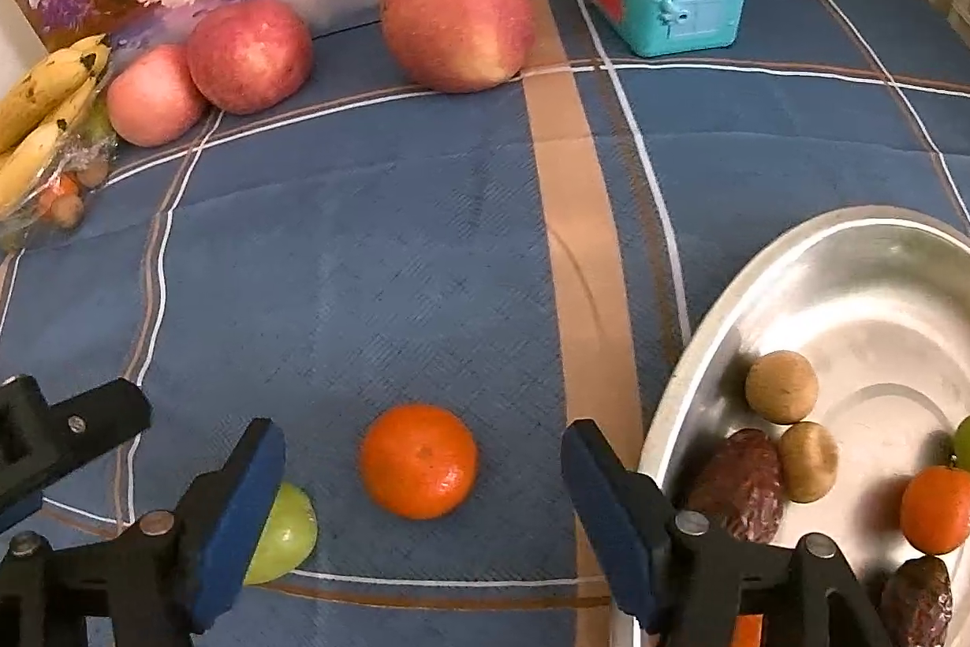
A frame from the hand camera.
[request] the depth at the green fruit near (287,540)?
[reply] 13.5 centimeters
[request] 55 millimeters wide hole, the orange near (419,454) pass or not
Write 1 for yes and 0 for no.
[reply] 1
